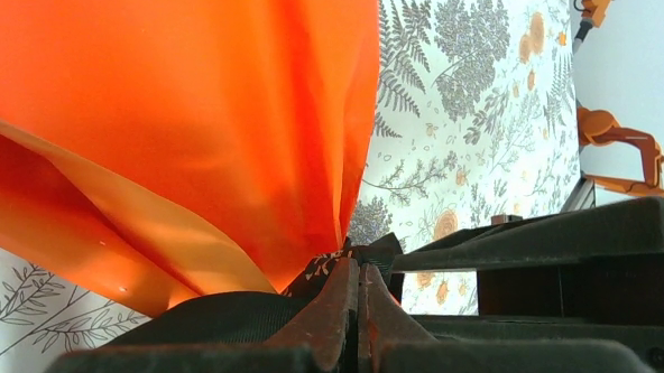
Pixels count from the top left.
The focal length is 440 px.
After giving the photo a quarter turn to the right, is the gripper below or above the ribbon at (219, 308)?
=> below
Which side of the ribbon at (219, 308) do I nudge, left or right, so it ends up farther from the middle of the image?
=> right
